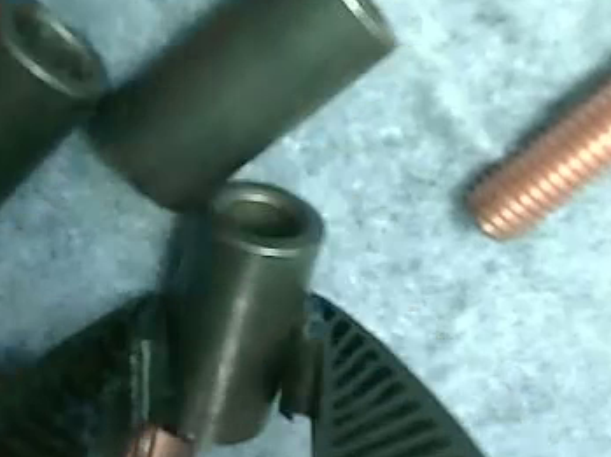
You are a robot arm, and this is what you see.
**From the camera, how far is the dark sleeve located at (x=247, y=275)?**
Judging by eye, the dark sleeve located at (x=247, y=275) is 97mm from the camera.

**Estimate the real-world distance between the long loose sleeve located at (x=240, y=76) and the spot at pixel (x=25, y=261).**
The distance from the long loose sleeve located at (x=240, y=76) to the spot at pixel (x=25, y=261) is 50mm.

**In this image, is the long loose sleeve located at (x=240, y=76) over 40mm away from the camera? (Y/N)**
Y

